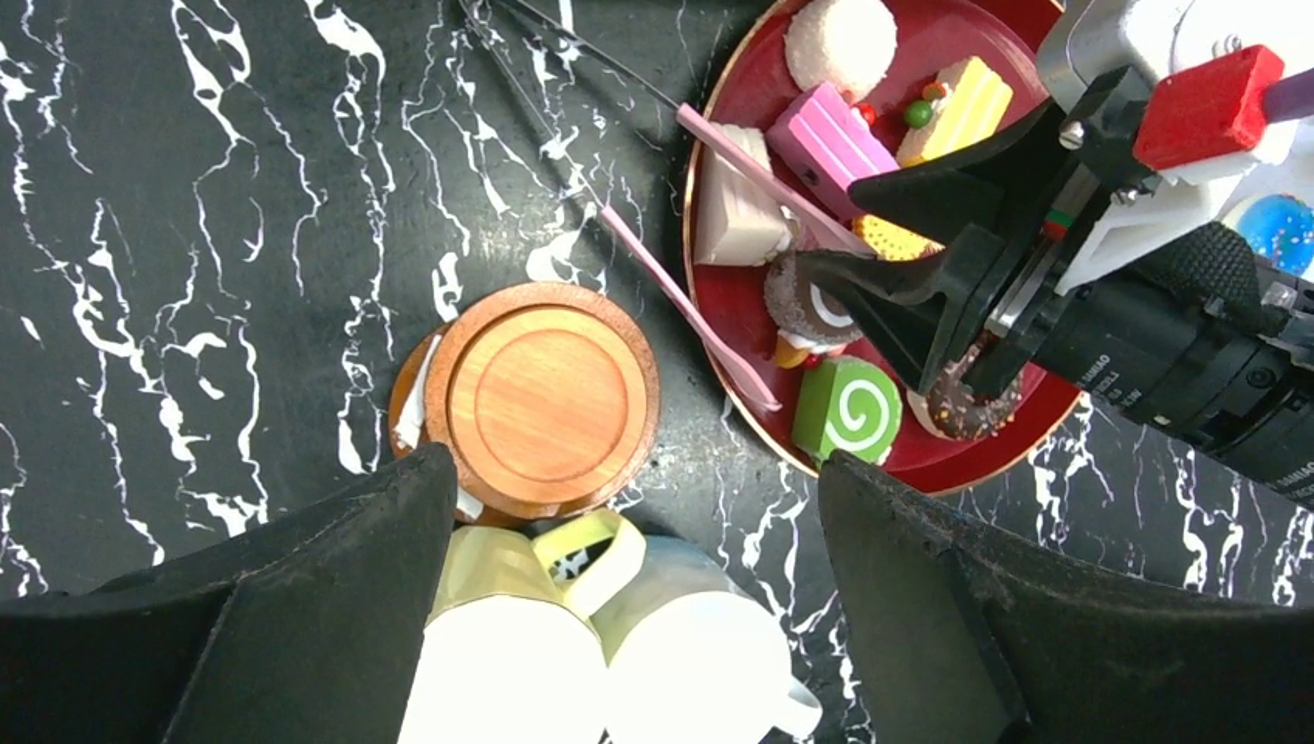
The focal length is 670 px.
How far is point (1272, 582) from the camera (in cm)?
54.0
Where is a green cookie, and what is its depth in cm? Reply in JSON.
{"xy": [851, 403], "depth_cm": 35.3}
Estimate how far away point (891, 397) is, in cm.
36.0
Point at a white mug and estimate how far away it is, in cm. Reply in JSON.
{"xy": [704, 685], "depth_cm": 30.1}
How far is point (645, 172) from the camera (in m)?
0.344
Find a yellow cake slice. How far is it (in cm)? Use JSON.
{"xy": [969, 109], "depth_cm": 36.0}
